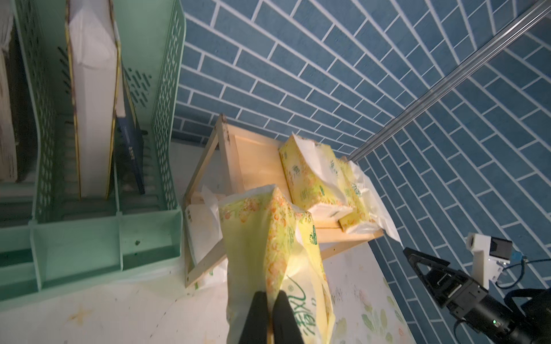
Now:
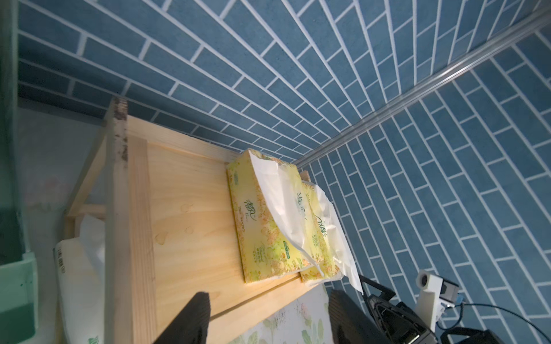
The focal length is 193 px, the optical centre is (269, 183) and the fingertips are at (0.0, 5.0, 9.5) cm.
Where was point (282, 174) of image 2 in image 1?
[318, 150]
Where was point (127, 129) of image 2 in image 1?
[227, 127]
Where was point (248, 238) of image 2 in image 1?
[296, 188]
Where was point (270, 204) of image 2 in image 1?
[309, 164]
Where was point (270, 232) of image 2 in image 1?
[309, 179]
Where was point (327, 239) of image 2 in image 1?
[362, 199]
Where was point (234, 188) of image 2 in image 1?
[284, 162]
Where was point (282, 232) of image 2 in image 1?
[318, 179]
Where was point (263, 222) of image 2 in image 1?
[304, 174]
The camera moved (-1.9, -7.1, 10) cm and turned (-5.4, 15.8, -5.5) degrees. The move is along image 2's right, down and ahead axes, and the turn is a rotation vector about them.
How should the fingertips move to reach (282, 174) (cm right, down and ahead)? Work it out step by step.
Same point in image 1: (318, 150)
Lens distortion: small
Without the rotation = (318, 150) rotated by (5.4, -15.8, 5.5) degrees = (268, 135)
Shift in y = 135 - 174 = -39 px
Pixels from centre = 135 - 183 = -48 px
Depth = (focal length × move down - pixels from centre × move ahead) / shift = (193 × (-7.1) - (-48) × 10) / (-39) = (-1370.3 - (-480)) / (-39) = -890.3 / (-39) = 22.8 cm
Right of the camera = (x - centre x) × depth / focal length = (282 - 269) × 22.8 / 193 = 1.5 cm
Down from the camera = (y - centre y) × depth / focal length = (174 - 183) × 22.8 / 193 = -1.1 cm
From the fingertips = (right, down, depth) - fingertips = (1.5, -1.1, 22.8) - (0.0, 5.0, 9.5) = (1.5, -6.1, 13.3) cm
Between the fingers? no
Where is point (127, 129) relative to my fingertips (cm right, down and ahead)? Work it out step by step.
Same point in image 1: (227, 127)
Lens distortion: small
Without the rotation = (227, 127) rotated by (5.4, -15.8, 5.5) degrees = (171, 92)
Shift in x = 171 - 127 = 44 px
Pixels from centre = 171 - 269 = -98 px
Depth = (focal length × move right - pixels from centre × move ahead) / shift = (193 × (-1.9) - (-98) × 10) / 44 = (-366.7 - (-980)) / 44 = 613.3 / 44 = 13.9 cm
Right of the camera ≈ -10.2 cm
Down from the camera ≈ -3.7 cm
From the fingertips = (right, down, depth) - fingertips = (-10.2, -3.7, 13.9) - (0.0, 5.0, 9.5) = (-10.2, -8.7, 4.4) cm
Between the fingers? no
